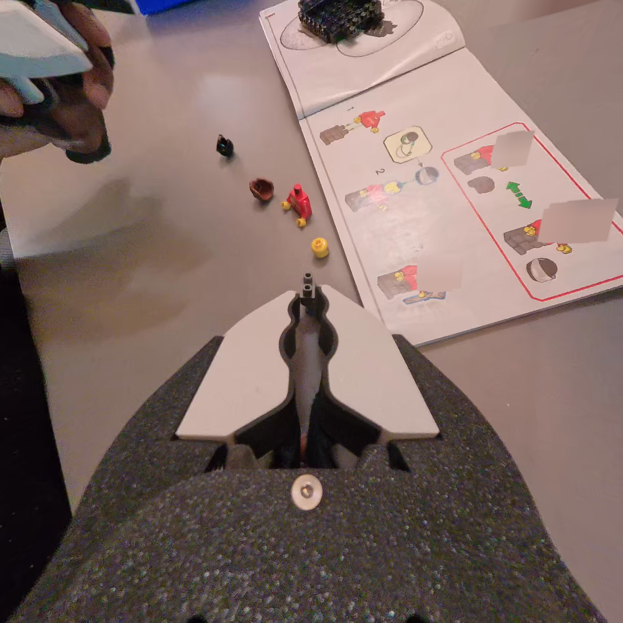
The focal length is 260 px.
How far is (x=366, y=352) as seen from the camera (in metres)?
0.09

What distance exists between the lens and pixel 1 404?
169 millimetres

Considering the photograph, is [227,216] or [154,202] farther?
[154,202]

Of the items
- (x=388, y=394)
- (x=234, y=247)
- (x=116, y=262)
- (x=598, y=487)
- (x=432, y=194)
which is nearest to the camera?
(x=388, y=394)

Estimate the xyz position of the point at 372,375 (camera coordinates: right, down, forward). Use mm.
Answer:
(18, 19, 79)

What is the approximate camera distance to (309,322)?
15.1 centimetres

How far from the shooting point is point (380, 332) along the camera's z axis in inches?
3.76

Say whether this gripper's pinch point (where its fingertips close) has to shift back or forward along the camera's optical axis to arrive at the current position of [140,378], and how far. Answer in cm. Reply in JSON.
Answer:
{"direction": "forward", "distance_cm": 2.3}

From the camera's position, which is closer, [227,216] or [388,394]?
[388,394]

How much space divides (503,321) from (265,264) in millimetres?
136

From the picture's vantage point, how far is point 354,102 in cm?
19.8

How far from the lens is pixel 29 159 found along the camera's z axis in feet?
0.98

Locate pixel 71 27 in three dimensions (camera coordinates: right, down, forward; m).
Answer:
(-0.128, -0.151, 0.139)

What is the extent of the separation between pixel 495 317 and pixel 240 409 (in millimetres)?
124

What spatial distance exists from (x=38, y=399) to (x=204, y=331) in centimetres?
12.9

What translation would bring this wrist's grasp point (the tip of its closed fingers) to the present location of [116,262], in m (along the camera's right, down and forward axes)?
(-0.154, -0.029, 0.064)

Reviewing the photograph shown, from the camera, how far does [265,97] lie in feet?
0.75

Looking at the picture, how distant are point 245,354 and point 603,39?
284 millimetres

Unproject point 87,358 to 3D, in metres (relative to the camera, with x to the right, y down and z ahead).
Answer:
(-0.157, 0.033, 0.183)

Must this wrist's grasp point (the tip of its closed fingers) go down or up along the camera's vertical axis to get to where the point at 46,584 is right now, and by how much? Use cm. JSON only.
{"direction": "down", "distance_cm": 5.4}

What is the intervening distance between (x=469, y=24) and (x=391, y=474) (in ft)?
0.99

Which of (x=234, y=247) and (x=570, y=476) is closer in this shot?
(x=570, y=476)

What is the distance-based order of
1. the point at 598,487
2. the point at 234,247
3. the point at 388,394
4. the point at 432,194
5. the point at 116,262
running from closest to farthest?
the point at 388,394
the point at 598,487
the point at 432,194
the point at 234,247
the point at 116,262

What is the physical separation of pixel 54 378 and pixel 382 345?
23.0cm

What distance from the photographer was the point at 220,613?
0.04m

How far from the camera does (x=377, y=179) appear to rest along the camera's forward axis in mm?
169

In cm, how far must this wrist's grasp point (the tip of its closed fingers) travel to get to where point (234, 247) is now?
7.5
